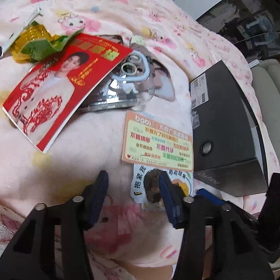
Can you tell me whether the sticker at 152,185 or pixel 222,128 is closer to the camera?
sticker at 152,185
Find which of pixel 98,176 and the orange card at 158,143 lies farther from the camera.
orange card at 158,143
Need to know if pixel 115,69 is further from the camera than the black box at 226,129.
no
